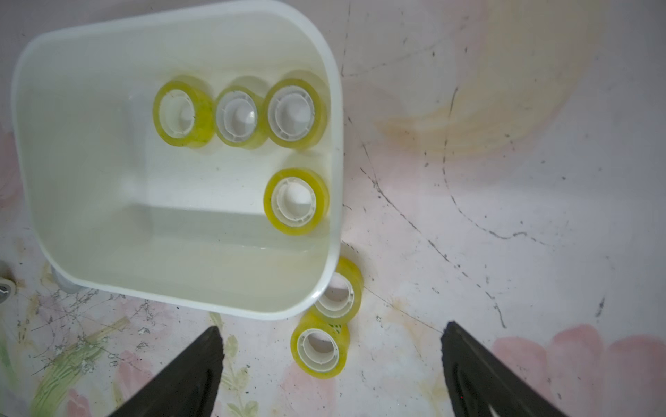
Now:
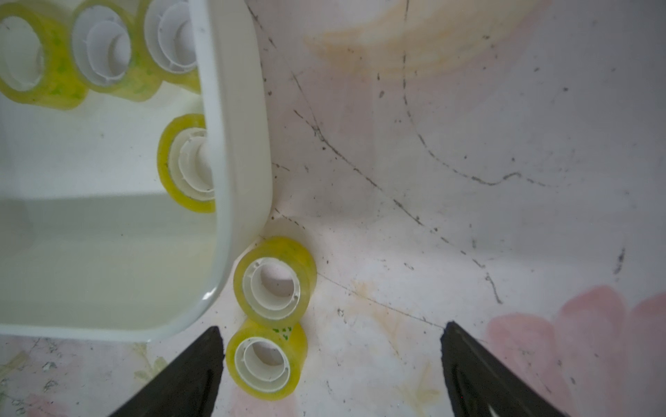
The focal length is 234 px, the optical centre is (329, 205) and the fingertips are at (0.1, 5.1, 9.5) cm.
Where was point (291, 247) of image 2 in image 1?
[348, 265]
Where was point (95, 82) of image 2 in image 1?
[227, 137]
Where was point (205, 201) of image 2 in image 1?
[293, 227]
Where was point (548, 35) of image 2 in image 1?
[554, 140]
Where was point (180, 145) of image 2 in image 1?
[280, 186]
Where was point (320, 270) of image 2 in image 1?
[366, 285]
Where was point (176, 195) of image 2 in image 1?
[273, 220]
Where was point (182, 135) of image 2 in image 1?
[283, 180]
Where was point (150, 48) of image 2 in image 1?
[270, 121]
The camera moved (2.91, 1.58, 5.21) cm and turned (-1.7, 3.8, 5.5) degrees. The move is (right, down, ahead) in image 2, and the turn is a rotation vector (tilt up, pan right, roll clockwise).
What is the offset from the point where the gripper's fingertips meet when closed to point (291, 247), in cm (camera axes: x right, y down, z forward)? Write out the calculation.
Match in image 1: (348, 265)
Lens distortion: small
Corrected for the turn = (348, 265) rotated by (1.7, -3.8, -5.5) degrees = (338, 256)
Disparity in x = 338 - 291 = 47 px
Pixels from centre = 338 - 329 = 9 px
Depth = (focal length * move right - pixels from centre * move ahead) / disparity = (234 * 2.91 - 9 * 5.21) / 47 = (680.94 - 46.89) / 47 = 634.05 / 47 = 13.5 cm
Right of the camera = (x - centre x) * depth / focal length = (291 - 329) * 13.5 / 234 = -2.2 cm
Down from the camera = (y - centre y) * depth / focal length = (247 - 205) * 13.5 / 234 = 2.4 cm
From the fingertips = (right, down, depth) - fingertips = (-2.2, 2.4, 13.5) - (0.1, 5.1, 9.5) = (-2.3, -2.7, 4.0) cm
Would closing now pinch that exact spot? no
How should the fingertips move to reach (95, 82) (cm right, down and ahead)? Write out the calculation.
Match in image 1: (227, 137)
Lens distortion: small
Corrected for the turn = (227, 137) rotated by (1.7, -3.8, -5.5) degrees = (200, 138)
Disparity in x = 200 - 95 = 105 px
Pixels from centre = 200 - 329 = -129 px
Depth = (focal length * move right - pixels from centre * move ahead) / disparity = (234 * 2.91 - (-129) * 5.21) / 105 = (680.94 - (-672.09)) / 105 = 1353.03 / 105 = 12.9 cm
Right of the camera ≈ -13.0 cm
Down from the camera ≈ -6.3 cm
From the fingertips = (right, down, depth) - fingertips = (-13.0, -6.3, 12.9) - (0.1, 5.1, 9.5) = (-13.1, -11.4, 3.4) cm
Would closing now pinch that exact spot? no
